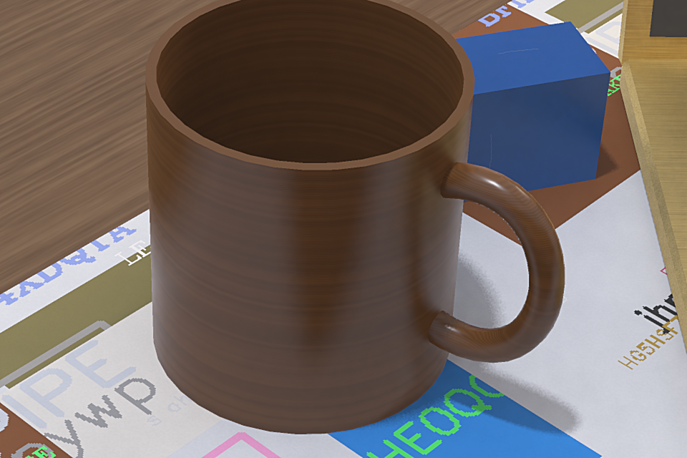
Estimate, in the real 3D scene, the distance from the surface at <542, 46> to the mug @ <321, 245>.
A) 6.4 in
B) 3.8 in
C) 2.3 in
-> A) 6.4 in
Estimate, in the real 3D scene, the distance from the surface at <330, 139> to the surface at <502, 343>.
A) 5.9 in
B) 3.7 in
-> B) 3.7 in
Estimate, in the real 3D scene, the distance from the surface at <426, 265> to the surface at <498, 165>.
A) 1.5 in
B) 2.6 in
C) 7.6 in
D) 4.4 in
-> D) 4.4 in
Estimate, in the real 3D scene, the distance from the surface at <567, 92> to the surface at <532, 208>.
A) 3.5 in
B) 6.9 in
C) 9.7 in
D) 4.9 in
-> D) 4.9 in
what is distance of the surface at <498, 165> to the camera
A) 120.7 in
B) 25.3 in
C) 55.2 in
-> B) 25.3 in
What's the depth of the surface at <426, 265> in this frame?
A) 11.7 in
B) 21.2 in
C) 6.4 in
D) 3.5 in
-> B) 21.2 in
